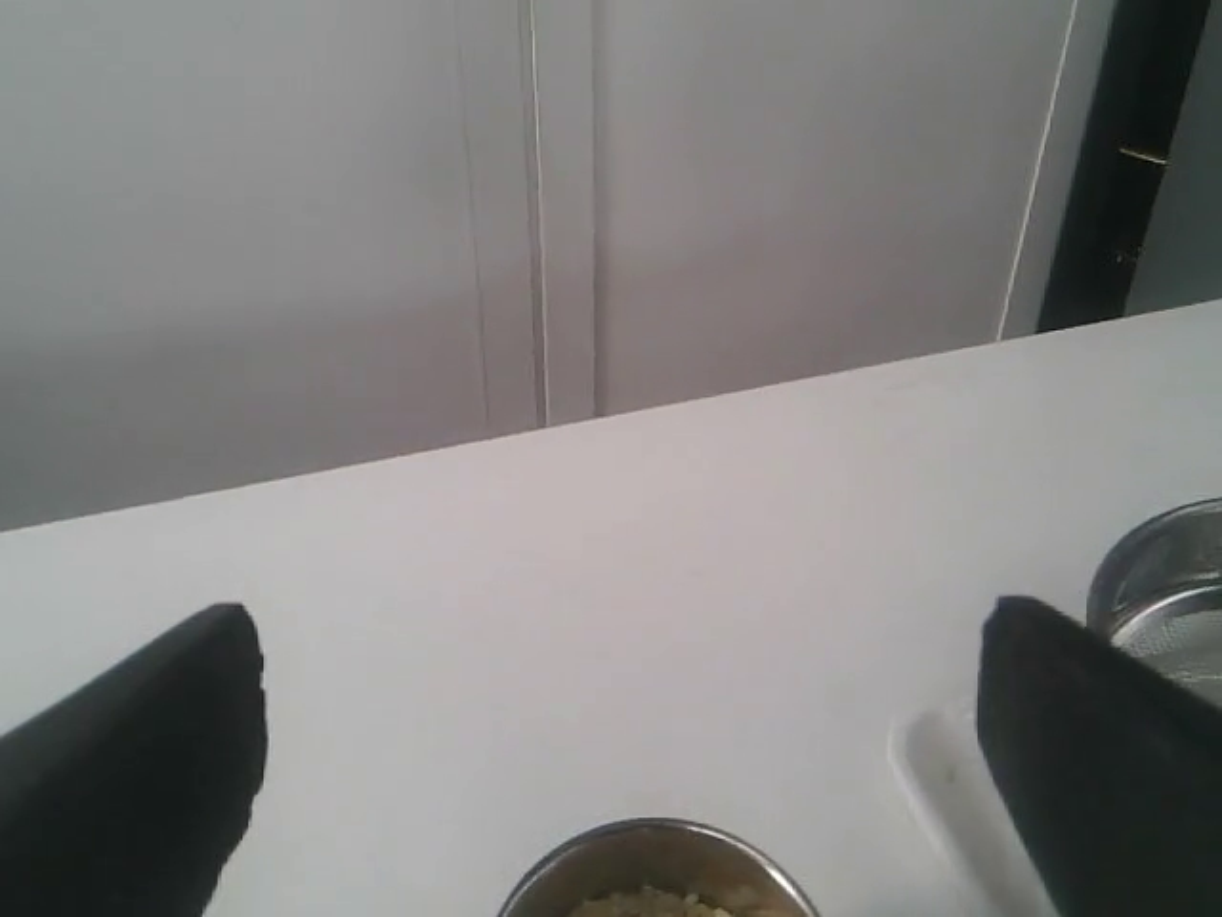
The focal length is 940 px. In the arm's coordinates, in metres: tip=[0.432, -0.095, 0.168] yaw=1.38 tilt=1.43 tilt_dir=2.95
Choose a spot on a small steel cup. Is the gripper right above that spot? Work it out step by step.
Small steel cup: at (669, 854)
Spot straight below the gripper: below the picture
Gap right in the picture: about 0.014 m
Gap up in the picture: about 0.047 m
Picture right, in the arm's axes = (cos(yaw), sin(yaw)) = (cos(1.38), sin(1.38)) = (0.190, 0.982)
Picture up, in the arm's axes = (-sin(yaw), cos(yaw)) = (-0.982, 0.190)
Move = gap right * picture right + gap up * picture up = 0.014 * (0.190, 0.982) + 0.047 * (-0.982, 0.190) = (-0.043, 0.023) m
New position = tip + move = (0.432, -0.095) + (-0.043, 0.023) = (0.389, -0.072) m
Distance to move = sqrt((-0.043)^2 + 0.023^2) = 0.049 m
Lined up (within 0.02 m)? 0.049 >= 0.02, so no
